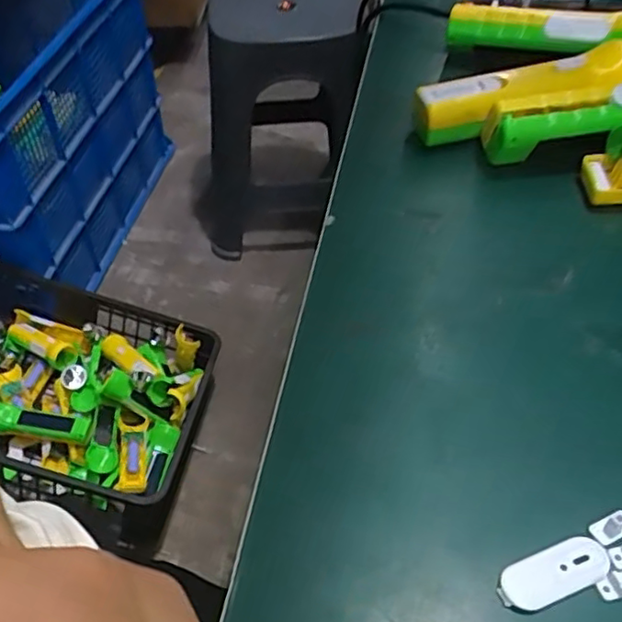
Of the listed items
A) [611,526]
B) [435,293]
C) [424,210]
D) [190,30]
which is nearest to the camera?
[611,526]

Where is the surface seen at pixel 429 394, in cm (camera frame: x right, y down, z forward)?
(6.3, 4.5, 34.8)

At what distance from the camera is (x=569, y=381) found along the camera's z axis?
1.142 ft

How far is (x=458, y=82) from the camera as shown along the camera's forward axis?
51.6 centimetres

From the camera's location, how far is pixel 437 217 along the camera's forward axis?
0.466 m

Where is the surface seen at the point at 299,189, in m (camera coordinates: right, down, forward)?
(-0.027, -0.267, 1.451)

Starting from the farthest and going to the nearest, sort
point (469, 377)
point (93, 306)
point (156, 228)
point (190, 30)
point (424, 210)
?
point (190, 30), point (156, 228), point (93, 306), point (424, 210), point (469, 377)

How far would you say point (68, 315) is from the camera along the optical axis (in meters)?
1.217

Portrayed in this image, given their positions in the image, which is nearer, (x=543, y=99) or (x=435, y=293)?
(x=435, y=293)

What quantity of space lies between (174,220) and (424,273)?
131.2cm

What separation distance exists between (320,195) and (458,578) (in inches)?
48.28

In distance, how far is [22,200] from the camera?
1129mm

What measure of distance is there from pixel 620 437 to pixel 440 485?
0.094 meters

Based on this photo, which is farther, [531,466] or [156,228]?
[156,228]

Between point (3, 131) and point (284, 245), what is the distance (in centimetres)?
70.6

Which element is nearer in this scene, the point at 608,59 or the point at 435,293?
the point at 435,293

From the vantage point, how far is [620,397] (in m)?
0.345

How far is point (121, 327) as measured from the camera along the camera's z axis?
47.81 inches

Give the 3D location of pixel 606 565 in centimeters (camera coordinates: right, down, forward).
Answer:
(12.6, 10.9, 27.7)

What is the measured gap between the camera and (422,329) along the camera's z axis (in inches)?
14.89

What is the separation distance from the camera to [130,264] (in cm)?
152.9

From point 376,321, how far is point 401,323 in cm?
1.8
